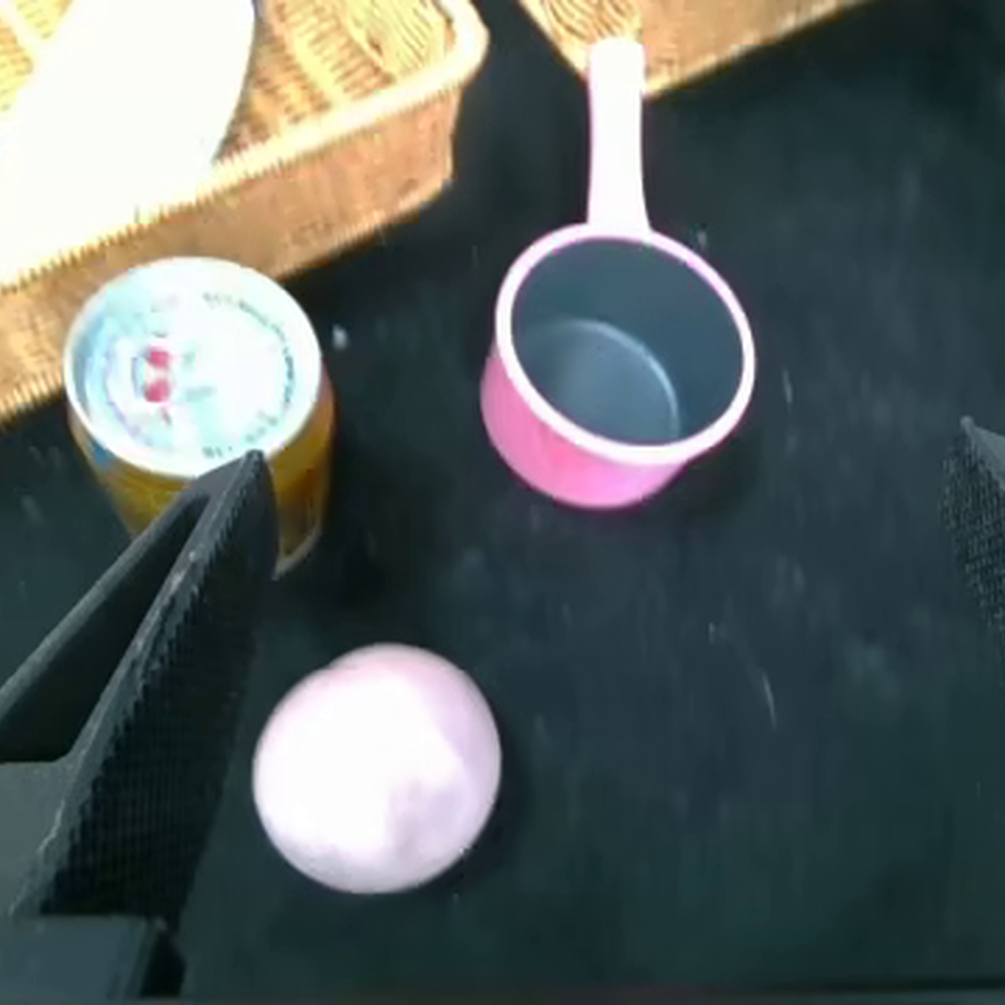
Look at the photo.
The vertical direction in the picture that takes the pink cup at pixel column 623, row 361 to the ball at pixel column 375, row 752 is down.
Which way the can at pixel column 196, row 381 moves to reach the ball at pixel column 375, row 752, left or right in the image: right.
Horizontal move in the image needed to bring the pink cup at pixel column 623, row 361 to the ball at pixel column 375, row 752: left.
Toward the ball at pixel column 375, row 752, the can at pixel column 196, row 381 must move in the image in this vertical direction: down.
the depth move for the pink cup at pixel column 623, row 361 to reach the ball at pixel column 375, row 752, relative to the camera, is closer
